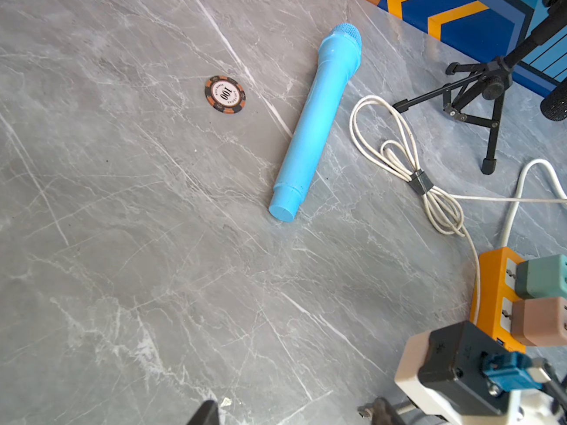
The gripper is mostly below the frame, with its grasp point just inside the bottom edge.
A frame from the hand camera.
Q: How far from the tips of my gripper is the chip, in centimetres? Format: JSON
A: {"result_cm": 28.4}
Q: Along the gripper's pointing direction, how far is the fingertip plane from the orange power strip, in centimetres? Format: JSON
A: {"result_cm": 22.2}
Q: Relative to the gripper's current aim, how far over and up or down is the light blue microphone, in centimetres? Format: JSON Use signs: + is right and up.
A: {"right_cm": 1.9, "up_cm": 6.0}
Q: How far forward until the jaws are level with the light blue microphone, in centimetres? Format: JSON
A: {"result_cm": 24.7}
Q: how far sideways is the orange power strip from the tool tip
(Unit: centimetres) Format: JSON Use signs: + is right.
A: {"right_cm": 22.5}
